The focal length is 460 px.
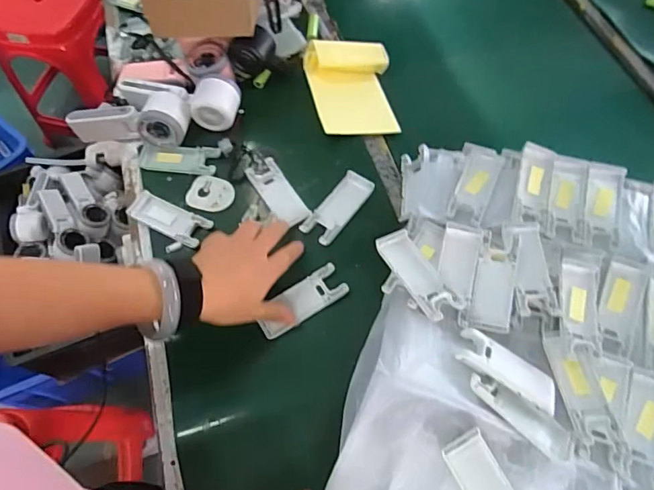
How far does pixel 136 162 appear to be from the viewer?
24.96 inches

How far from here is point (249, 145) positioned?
24.92 inches

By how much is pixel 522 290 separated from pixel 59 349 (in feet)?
2.690

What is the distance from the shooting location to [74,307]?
0.369 m

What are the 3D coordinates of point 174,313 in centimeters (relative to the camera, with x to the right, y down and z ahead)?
(-13.8, 6.2, 42.0)

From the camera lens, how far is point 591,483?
16.25 inches

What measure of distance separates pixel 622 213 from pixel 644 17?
17.42 inches

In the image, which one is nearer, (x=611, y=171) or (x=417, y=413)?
(x=417, y=413)

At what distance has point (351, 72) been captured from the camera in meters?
0.693

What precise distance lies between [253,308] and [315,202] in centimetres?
18.1

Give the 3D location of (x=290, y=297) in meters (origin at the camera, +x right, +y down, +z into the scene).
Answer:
(-0.042, 0.061, 0.531)

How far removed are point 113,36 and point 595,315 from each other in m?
0.826

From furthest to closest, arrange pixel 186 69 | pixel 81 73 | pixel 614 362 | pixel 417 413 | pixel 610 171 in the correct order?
pixel 81 73 > pixel 186 69 > pixel 610 171 > pixel 614 362 > pixel 417 413

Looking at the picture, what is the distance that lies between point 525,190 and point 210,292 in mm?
370

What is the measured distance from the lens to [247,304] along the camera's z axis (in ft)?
1.495

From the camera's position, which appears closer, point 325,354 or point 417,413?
point 417,413

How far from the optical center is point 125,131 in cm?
64.1

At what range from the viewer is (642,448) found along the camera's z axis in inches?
17.04

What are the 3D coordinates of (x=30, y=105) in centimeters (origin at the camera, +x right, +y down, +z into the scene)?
(-101.3, -47.7, 158.2)

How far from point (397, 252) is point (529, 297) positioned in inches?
5.53

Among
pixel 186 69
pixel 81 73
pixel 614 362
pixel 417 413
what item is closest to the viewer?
pixel 417 413

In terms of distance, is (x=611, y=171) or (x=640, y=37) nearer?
(x=611, y=171)

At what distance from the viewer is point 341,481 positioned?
0.406 metres
